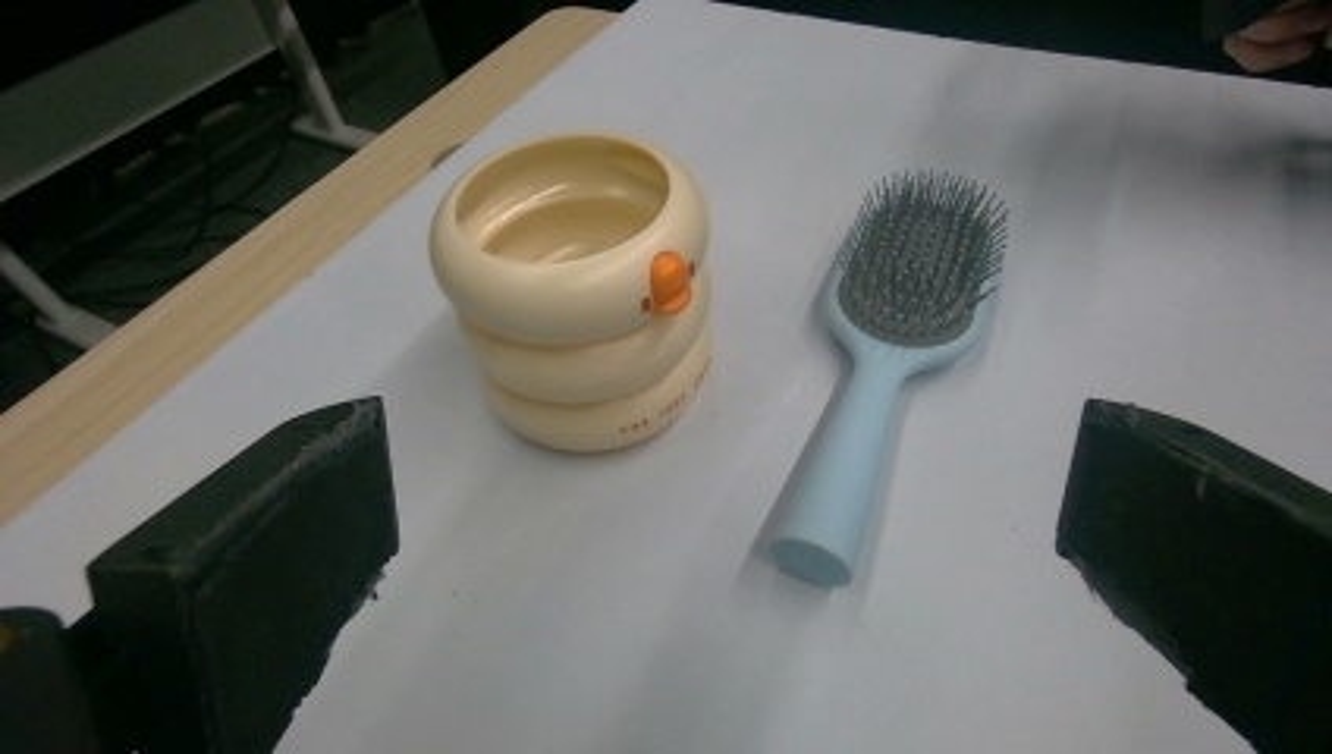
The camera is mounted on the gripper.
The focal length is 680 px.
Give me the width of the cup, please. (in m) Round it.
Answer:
~0.10 m
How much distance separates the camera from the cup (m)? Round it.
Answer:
~0.22 m
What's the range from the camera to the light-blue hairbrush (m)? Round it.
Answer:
~0.29 m
